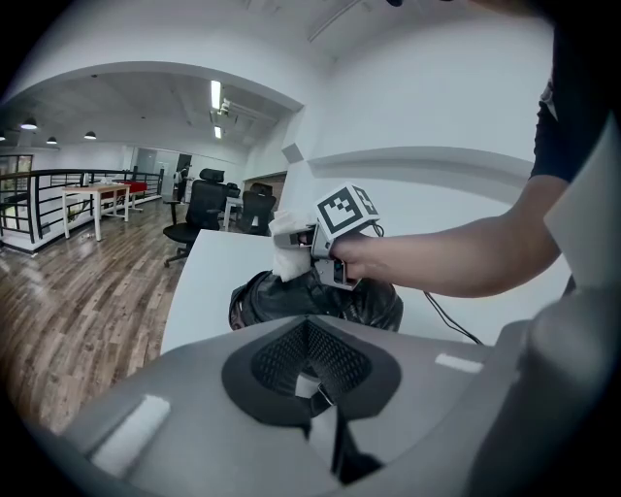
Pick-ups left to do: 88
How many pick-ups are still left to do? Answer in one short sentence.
There are 88 pick-ups left to do.
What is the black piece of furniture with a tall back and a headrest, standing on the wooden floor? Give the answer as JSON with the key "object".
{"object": "office chair"}
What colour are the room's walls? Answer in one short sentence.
The walls are white.
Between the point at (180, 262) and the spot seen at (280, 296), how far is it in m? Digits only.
1.93
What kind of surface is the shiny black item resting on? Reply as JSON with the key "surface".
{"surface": "table"}
